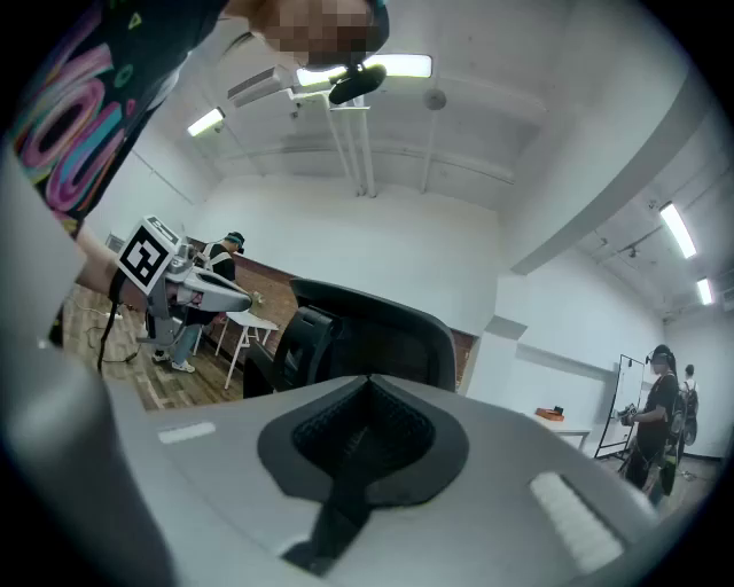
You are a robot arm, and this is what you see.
Q: Which one is more in the foreground, the surface at (268, 296) or the surface at (515, 280)?
A: the surface at (515, 280)
Q: For the surface at (404, 181) and the surface at (307, 175), whose distance to the camera is larger?
A: the surface at (307, 175)
Q: How far apart are the surface at (307, 175) and the surface at (268, 296) in real space, point to point, in feet?
A: 6.4 feet
Q: depth from camera for the surface at (391, 188)
Answer in feet.
A: 7.0 feet
Q: Give me the range from the camera to the surface at (295, 206). Answer in feet.
A: 7.3 feet
